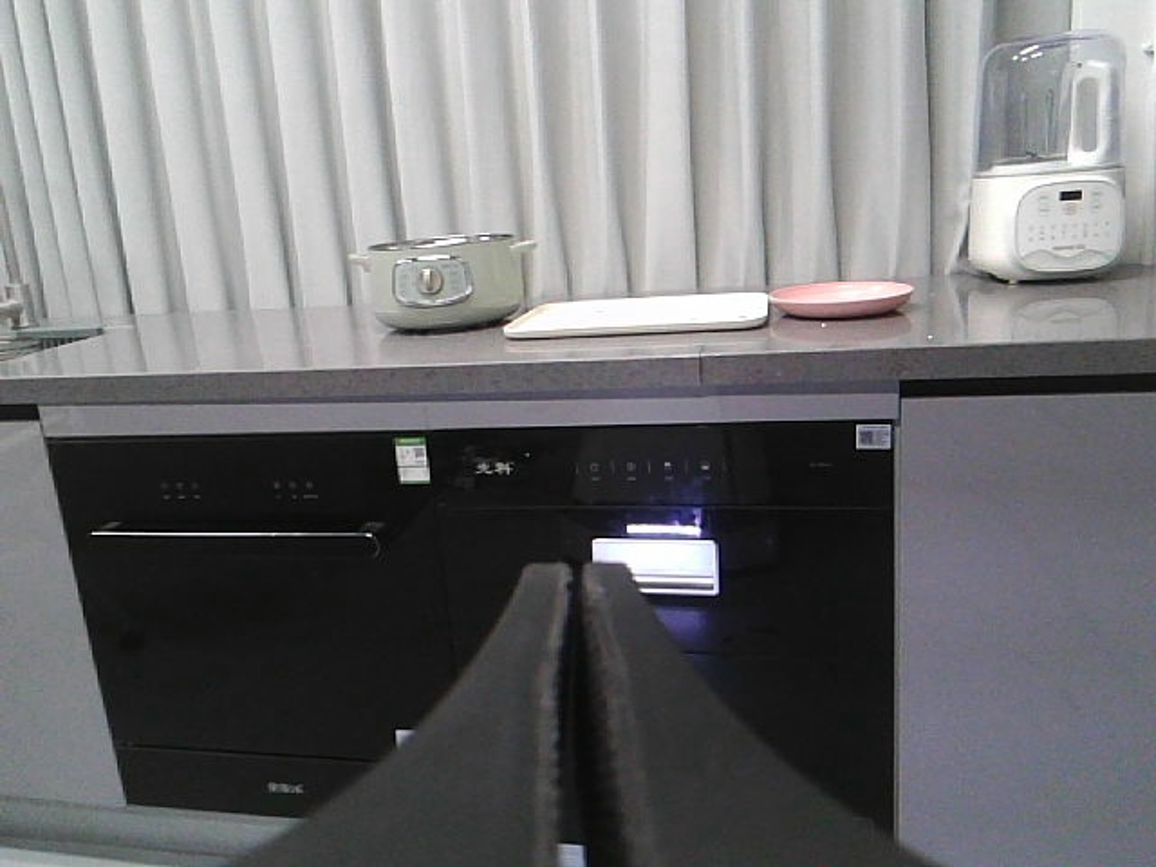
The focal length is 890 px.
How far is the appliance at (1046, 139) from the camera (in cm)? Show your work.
Real span ≈ 36.6 cm
Opposite edges: (1046, 38), (1046, 279)
Span in the image = 279 − 38 = 241 px
Depth = focal length × real span / span in the image = 890 × 36.6 / 241 = 135.2 cm
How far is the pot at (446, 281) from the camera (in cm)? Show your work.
Real span ≈ 23.6 cm
Opposite edges: (372, 289), (521, 274)
Span in the image = √((521 − 372)² + (289 − 274)²) = 150 px
Depth = focal length × real span / span in the image = 890 × 23.6 / 150 = 140.0 cm
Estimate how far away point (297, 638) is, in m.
1.327
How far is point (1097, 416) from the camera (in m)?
1.015
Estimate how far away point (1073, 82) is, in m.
1.346
